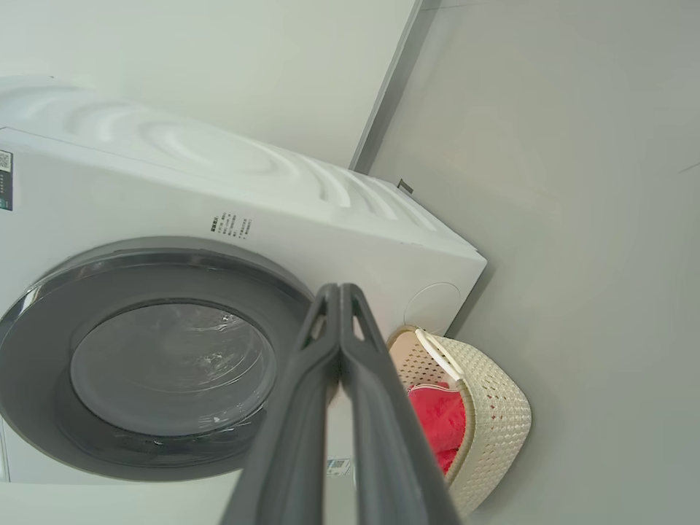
Prompt: Estimate the distance that separates the point at (303, 38) and the point at (193, 33). [cm] Answer in a sentence.
Response: A straight line from the point at (303, 38) to the point at (193, 33) would be 23.3 cm long.

Prompt: Find the depth of the point at (193, 33). [cm] Answer in a sentence.
Response: Relative to the camera, the point at (193, 33) sits at a depth of 71.1 cm.

Prompt: How far away from the viewer does the point at (64, 47) sit, in cm? Answer in a sentence.
Response: The distance from the camera to the point at (64, 47) comes out to 64.5 cm.

Prompt: whether the point at (157, 33) is farther from the viewer than the point at (326, 38)
Response: No

Prompt: I want to know how far the point at (319, 39) is from the camera. [cm] Answer in a sentence.
Response: The point at (319, 39) lies at roughly 78.5 cm from the camera.

Prompt: Given 30 cm, is the point at (494, 382) nearer the camera than that?
Response: No

Prompt: Estimate how far from the lens the point at (303, 38) is. [cm] Answer in a sentence.
Response: The camera is separated from the point at (303, 38) by 77.6 cm.

